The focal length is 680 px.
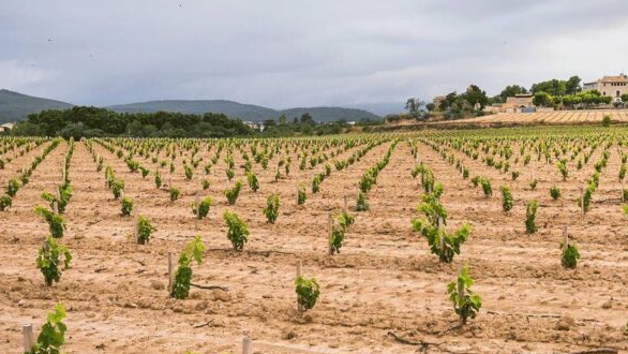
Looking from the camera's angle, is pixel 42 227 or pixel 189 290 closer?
pixel 189 290

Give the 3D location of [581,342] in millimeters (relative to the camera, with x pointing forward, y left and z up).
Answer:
(7749, -3214, -1987)

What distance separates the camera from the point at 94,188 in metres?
26.7

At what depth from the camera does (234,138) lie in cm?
7856

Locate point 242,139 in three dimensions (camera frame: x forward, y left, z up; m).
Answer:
(76.21, 7.73, 4.00)

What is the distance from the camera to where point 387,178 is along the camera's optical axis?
28.9m

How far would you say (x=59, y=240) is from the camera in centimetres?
1540

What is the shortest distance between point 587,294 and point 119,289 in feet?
24.1

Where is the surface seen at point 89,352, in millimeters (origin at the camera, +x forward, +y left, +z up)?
(8259, 2667, -2102)

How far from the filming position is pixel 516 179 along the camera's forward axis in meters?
27.2

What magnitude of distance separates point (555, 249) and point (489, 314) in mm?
4721

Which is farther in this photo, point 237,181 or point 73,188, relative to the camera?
point 73,188

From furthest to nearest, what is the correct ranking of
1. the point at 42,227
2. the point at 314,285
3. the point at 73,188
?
1. the point at 73,188
2. the point at 42,227
3. the point at 314,285

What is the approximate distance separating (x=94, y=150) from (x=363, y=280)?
46.4m

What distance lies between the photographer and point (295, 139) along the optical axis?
7518 cm

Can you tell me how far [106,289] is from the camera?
36.3 feet

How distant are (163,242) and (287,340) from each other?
7.29 meters

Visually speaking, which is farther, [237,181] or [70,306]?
[237,181]

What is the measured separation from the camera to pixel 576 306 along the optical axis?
9.23 m

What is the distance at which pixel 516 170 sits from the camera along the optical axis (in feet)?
103

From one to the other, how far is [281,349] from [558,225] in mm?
9855

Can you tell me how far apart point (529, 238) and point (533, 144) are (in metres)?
37.9

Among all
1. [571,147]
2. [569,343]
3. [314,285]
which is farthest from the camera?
[571,147]
